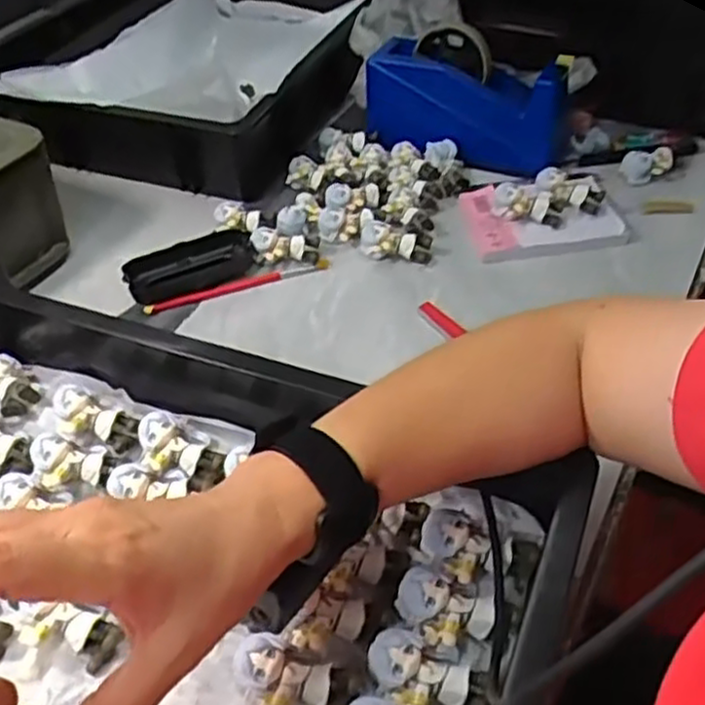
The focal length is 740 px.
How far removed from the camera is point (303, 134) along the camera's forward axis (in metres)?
0.79

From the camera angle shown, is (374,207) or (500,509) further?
(374,207)

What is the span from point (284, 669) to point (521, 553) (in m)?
0.14

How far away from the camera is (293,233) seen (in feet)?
2.16

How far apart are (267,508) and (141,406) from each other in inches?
9.23

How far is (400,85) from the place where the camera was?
65.5cm

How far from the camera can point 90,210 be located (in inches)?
28.16

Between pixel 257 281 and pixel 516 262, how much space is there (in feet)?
0.72

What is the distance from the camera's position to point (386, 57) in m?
0.64

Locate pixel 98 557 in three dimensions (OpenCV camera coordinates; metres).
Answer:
(-0.087, 0.070, 0.255)

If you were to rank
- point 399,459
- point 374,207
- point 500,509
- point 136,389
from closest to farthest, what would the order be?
point 399,459 < point 500,509 < point 136,389 < point 374,207

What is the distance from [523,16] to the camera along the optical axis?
1.934 ft

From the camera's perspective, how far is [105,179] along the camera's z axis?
0.75m

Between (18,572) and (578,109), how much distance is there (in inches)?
23.38

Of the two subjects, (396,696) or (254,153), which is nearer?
(396,696)

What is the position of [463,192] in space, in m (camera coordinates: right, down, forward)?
(0.098, -0.141, 0.654)

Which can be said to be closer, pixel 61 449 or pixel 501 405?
pixel 501 405

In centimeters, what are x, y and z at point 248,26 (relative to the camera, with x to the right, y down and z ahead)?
(-11.9, -37.5, 85.5)

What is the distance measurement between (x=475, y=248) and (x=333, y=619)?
34.7cm

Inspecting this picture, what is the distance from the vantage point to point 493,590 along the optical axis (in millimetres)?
410

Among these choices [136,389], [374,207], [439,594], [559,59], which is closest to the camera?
[439,594]

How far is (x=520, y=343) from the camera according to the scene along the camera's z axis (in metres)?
0.36

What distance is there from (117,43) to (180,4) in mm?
96
